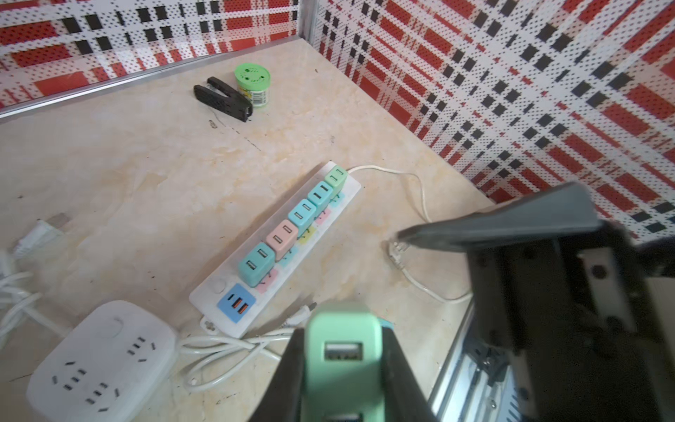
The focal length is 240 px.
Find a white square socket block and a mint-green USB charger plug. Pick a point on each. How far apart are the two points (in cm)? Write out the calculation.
White square socket block: at (95, 381), depth ≈ 23.2 cm
Mint-green USB charger plug: at (343, 394), depth ≈ 7.2 cm
Difference across the image ≈ 26.5 cm
Depth difference = 23.2 - 7.2 = 16.0 cm
Distance = √(difference across the image² + depth difference²) = √(26.5² + 16.0²) = 31.0 cm
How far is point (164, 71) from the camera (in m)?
0.51
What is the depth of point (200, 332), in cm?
29.8
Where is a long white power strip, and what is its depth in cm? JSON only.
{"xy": [223, 280], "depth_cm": 30.5}
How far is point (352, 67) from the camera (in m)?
0.70
